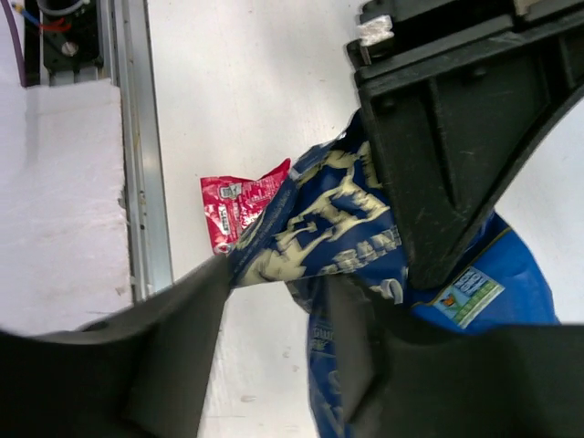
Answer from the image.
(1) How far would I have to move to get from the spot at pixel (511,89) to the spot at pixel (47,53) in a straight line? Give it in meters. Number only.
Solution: 0.529
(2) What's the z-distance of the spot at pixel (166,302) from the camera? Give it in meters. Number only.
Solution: 0.092
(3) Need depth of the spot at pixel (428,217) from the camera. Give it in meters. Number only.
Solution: 0.127
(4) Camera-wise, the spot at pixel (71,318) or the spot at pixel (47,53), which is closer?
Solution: spot at pixel (71,318)
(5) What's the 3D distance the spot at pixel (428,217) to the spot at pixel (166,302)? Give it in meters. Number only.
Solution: 0.091
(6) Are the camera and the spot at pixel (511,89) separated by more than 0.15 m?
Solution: no
